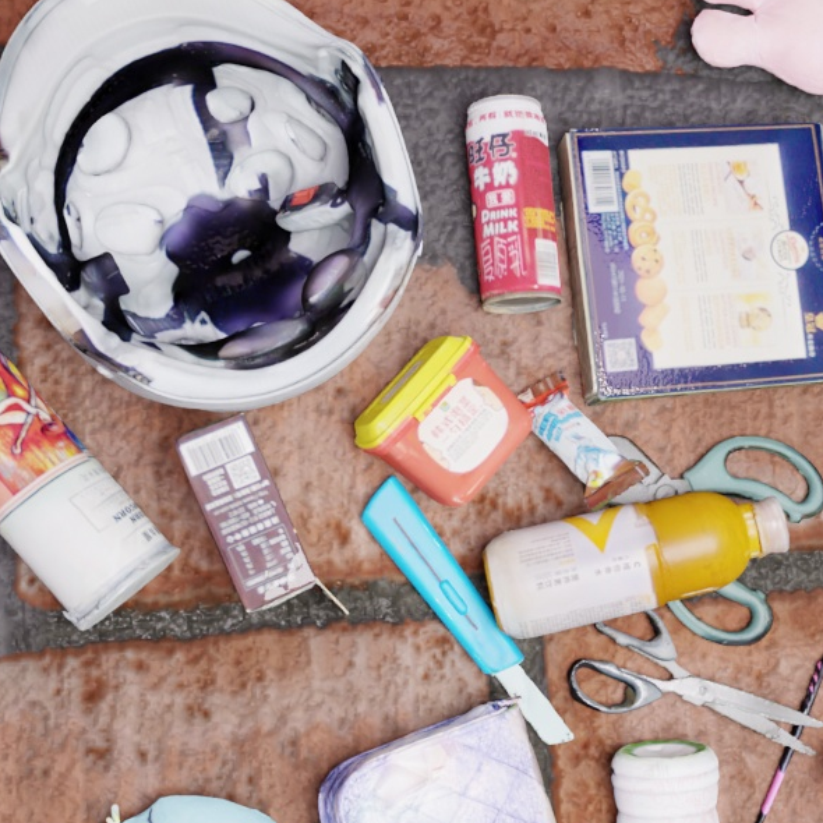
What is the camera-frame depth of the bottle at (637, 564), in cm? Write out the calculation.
Edge pixels: (490, 591), (787, 522)
Real span across the line of sight ≈ 19.2 cm
Span in pixels = sqrt((787 - 490)^2 + (591 - 522)^2) = 305 px
Focal length ≈ 1280 px
Distance = focal length * real span / span in pixels = 1280 * 19.2 / 305 = 80.6 cm
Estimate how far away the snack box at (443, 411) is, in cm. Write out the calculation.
Edge pixels: (471, 337), (367, 452)
Real span across the line of sight ≈ 9.6 cm
Span in pixels = sqrt((471 - 367)^2 + (452 - 337)^2) = 155 px
Distance = focal length * real span / span in pixels = 1280 * 9.6 / 155 = 79.3 cm
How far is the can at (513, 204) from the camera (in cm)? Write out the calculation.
Edge pixels: (503, 94), (524, 312)
Real span across the line of sight ≈ 14.2 cm
Span in pixels = sqrt((524 - 503)^2 + (312 - 94)^2) = 219 px
Distance = focal length * real span / span in pixels = 1280 * 14.2 / 219 = 83.0 cm
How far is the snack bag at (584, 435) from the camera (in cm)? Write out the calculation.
Edge pixels: (540, 380), (620, 494)
Real span across the line of sight ≈ 8.9 cm
Span in pixels = sqrt((620 - 540)^2 + (494 - 380)^2) = 139 px
Distance = focal length * real span / span in pixels = 1280 * 8.9 / 139 = 82.0 cm
